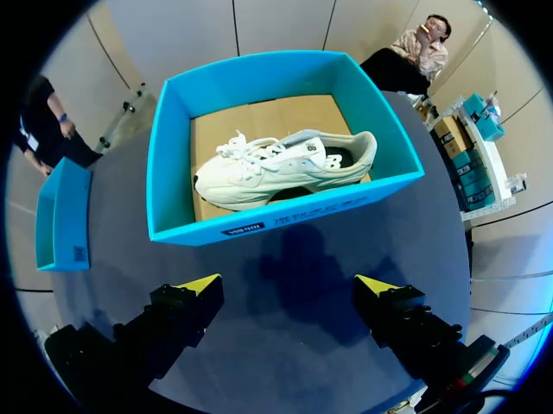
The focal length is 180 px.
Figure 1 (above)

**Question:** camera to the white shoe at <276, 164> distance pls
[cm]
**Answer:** Approximately 22.6 cm

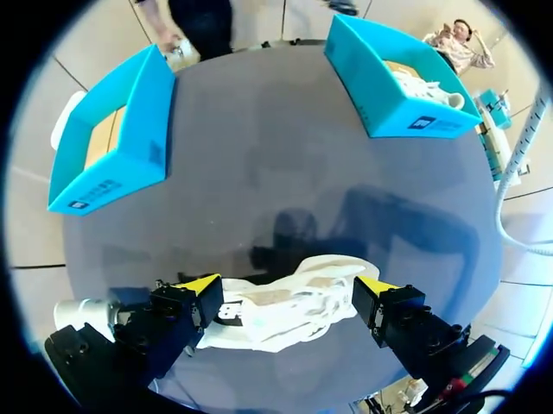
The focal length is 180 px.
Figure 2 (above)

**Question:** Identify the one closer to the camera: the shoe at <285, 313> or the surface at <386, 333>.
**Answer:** The surface at <386, 333>

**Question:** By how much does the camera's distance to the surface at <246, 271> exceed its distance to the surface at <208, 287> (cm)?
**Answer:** Approximately 19.1 cm

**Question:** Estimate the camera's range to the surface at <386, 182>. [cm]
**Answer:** Approximately 31.5 cm

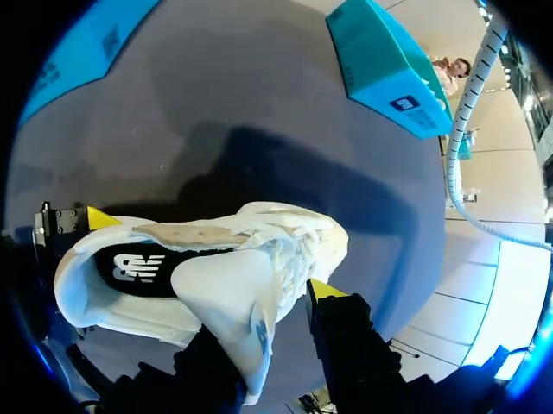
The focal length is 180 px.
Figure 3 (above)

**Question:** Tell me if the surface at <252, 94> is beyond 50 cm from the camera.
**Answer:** No

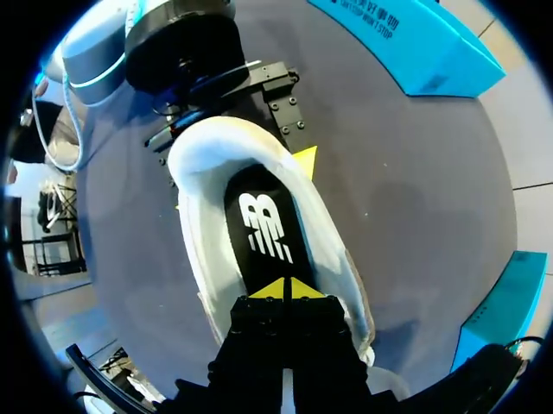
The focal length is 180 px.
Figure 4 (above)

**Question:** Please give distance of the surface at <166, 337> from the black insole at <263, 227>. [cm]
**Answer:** Approximately 23.9 cm

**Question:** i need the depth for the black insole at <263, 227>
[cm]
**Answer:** Approximately 11.9 cm

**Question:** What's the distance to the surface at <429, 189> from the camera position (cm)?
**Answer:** Approximately 17.6 cm

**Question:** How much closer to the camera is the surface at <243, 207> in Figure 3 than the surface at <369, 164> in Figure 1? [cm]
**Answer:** 4.5 cm

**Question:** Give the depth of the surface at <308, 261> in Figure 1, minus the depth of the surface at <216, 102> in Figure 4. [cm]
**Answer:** 20.5 cm

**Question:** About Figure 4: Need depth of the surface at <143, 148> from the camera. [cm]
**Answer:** Approximately 18.1 cm

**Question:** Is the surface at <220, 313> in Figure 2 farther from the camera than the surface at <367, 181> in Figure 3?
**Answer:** No

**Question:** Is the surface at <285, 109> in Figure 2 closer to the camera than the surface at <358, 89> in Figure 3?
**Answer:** No

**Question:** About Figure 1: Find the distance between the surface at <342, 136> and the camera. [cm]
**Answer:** Approximately 25.8 cm

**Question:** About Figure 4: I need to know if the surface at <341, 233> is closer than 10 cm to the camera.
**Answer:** No

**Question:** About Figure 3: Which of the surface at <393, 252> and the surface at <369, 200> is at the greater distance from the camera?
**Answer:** The surface at <393, 252>

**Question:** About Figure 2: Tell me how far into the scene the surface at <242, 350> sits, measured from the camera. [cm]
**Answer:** Approximately 26.1 cm

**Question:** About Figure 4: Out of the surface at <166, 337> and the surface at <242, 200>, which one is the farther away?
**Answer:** The surface at <166, 337>

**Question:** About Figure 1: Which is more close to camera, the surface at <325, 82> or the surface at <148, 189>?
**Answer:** The surface at <148, 189>

